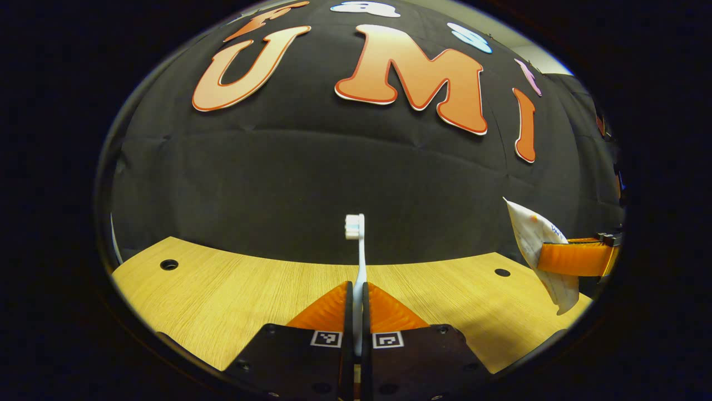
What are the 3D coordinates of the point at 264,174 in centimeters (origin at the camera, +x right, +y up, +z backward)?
(-19.0, 6.6, -32.8)

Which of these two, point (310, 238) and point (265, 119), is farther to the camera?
point (310, 238)

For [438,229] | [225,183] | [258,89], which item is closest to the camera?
[258,89]

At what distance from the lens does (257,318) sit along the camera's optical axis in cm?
18.9

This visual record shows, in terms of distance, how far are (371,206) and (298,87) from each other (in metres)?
0.333

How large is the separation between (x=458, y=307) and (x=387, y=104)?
0.487 meters

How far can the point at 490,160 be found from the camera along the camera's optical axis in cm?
37.4

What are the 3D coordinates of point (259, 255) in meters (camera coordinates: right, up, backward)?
(-0.244, -0.153, -0.380)

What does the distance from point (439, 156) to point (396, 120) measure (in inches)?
5.23

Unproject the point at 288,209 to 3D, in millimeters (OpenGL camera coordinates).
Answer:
(-143, -17, -356)

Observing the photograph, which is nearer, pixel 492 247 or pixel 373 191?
pixel 373 191

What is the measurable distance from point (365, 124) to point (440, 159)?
18.8cm

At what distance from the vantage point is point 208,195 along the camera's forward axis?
0.319m

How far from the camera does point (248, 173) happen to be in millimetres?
322

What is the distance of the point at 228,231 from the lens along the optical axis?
35.1 cm

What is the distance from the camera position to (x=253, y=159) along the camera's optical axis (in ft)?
1.032

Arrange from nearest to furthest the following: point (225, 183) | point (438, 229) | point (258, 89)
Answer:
point (258, 89), point (225, 183), point (438, 229)

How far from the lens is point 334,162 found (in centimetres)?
33.7

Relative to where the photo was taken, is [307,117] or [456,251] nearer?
[307,117]

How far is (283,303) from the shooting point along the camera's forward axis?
0.246 metres

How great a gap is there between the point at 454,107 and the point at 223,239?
67.8 centimetres

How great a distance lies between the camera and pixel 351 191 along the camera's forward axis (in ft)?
1.180

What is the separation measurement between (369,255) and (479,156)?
41.0 centimetres
